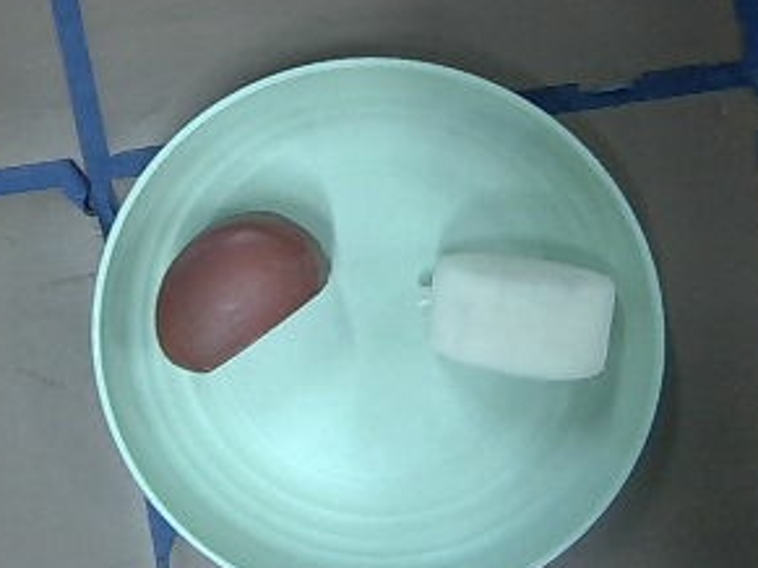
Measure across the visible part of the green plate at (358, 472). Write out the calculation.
Actual span ≈ 19.9 cm
Edges: (95, 334), (662, 334)
Span in pixels = 662 − 95 = 567 px
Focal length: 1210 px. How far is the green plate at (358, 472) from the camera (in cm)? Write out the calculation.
Distance = focal length × actual span ÷ span in pixels = 1210 × 19.9 ÷ 567 = 42.5 cm
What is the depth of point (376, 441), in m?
0.45
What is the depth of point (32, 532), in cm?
47.2
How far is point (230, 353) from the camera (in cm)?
41.5
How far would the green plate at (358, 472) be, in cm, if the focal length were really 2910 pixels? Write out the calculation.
Distance = focal length × actual span ÷ span in pixels = 2910 × 19.9 ÷ 567 = 102.1 cm
